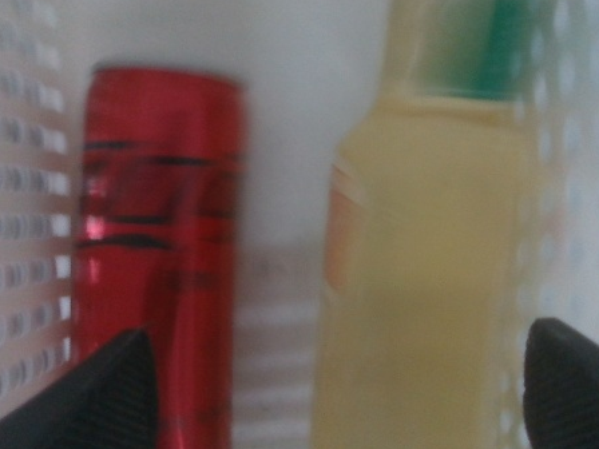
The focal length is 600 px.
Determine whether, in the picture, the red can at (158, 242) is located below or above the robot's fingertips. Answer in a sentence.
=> The red can at (158, 242) appears above the robot's fingertips in the picture.
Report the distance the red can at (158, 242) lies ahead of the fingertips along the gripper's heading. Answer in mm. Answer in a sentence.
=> Ignoring sideways offset, the red can at (158, 242) is ahead of the fingertips along the gripper's axis by 84 mm.
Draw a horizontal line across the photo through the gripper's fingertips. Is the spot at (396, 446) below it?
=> Yes.
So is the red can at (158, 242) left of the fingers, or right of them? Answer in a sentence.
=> Relative to the gripper, the red can at (158, 242) is on the left.
